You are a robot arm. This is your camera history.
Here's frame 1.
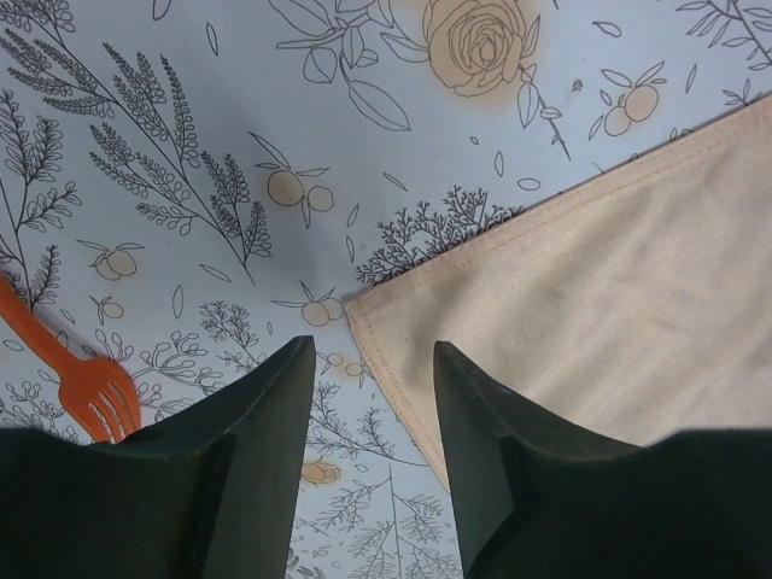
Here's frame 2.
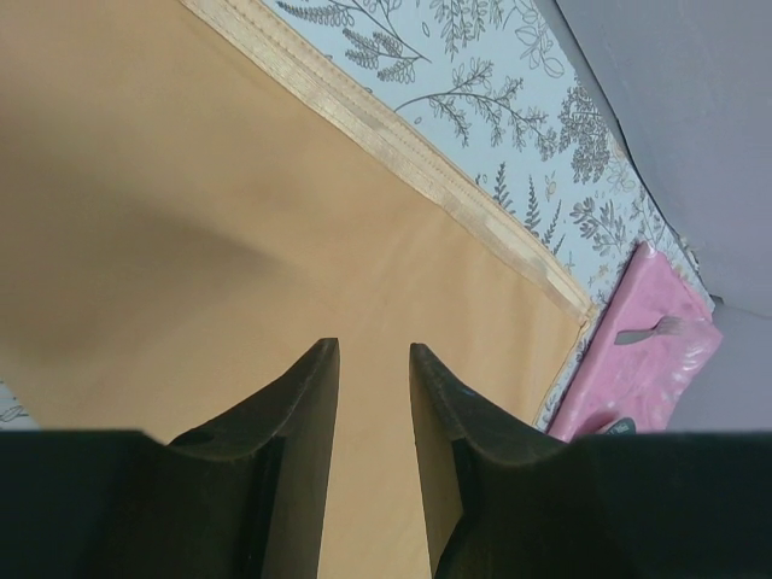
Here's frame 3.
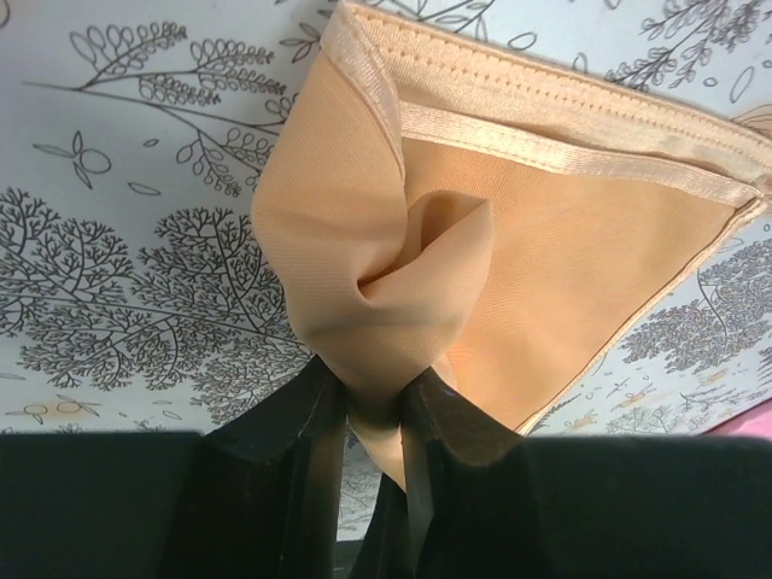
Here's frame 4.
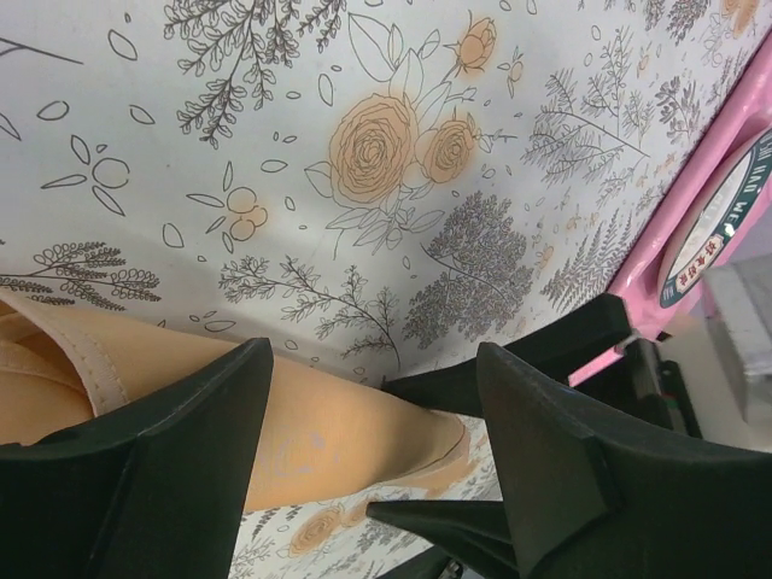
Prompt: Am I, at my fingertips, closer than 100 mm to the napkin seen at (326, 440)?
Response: Yep

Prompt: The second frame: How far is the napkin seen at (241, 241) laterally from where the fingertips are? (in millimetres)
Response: Probably 46 mm left.

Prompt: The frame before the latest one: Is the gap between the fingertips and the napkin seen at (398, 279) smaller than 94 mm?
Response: Yep

